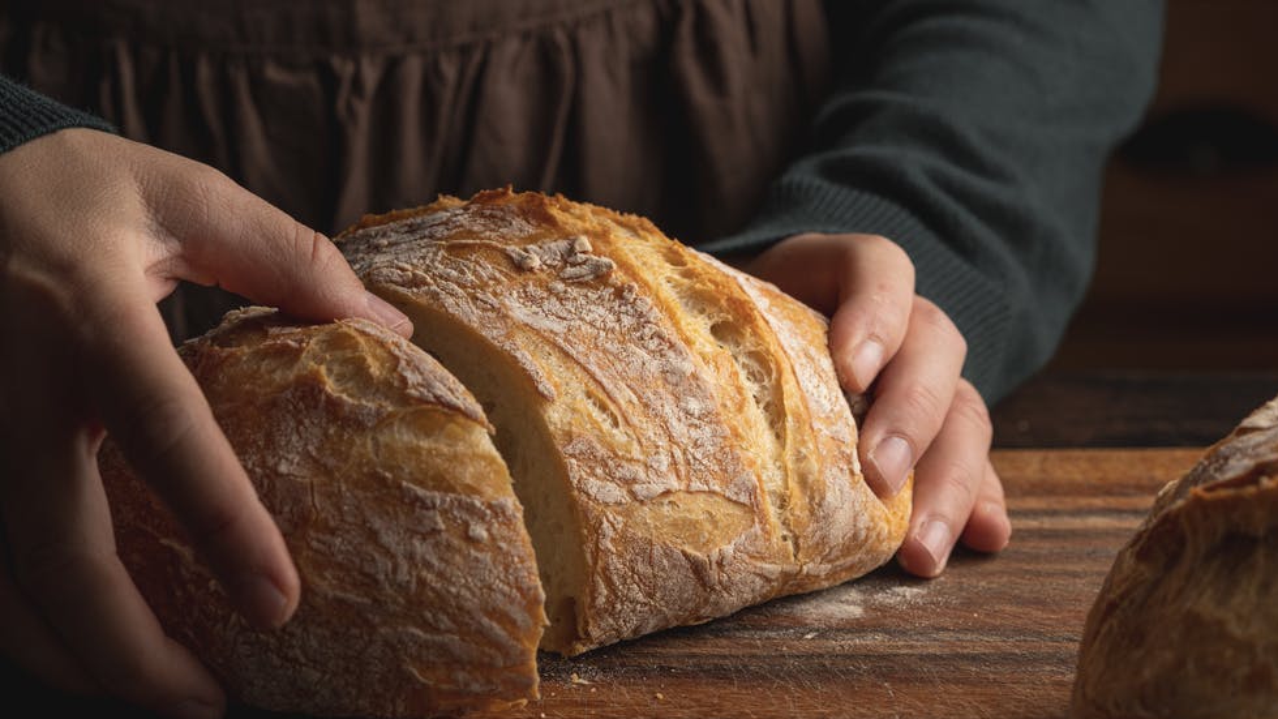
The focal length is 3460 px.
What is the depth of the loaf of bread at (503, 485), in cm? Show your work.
Edges: (133, 582), (823, 323)
True span ≈ 18.5 cm
Span in pixels = √((823 - 133)² + (582 - 323)²) = 737 px
Distance = focal length × true span / span in pixels = 3460 × 18.5 / 737 = 86.9 cm
